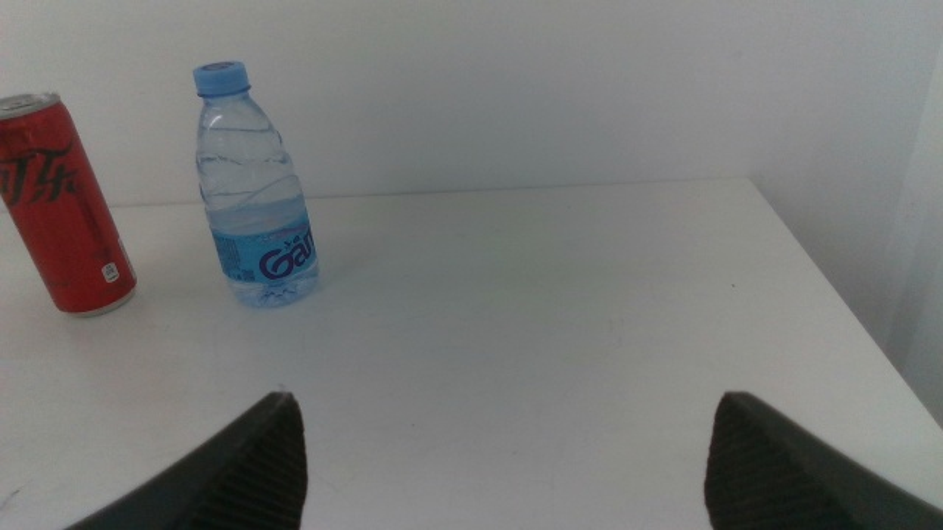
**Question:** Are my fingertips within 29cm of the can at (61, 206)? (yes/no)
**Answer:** No.

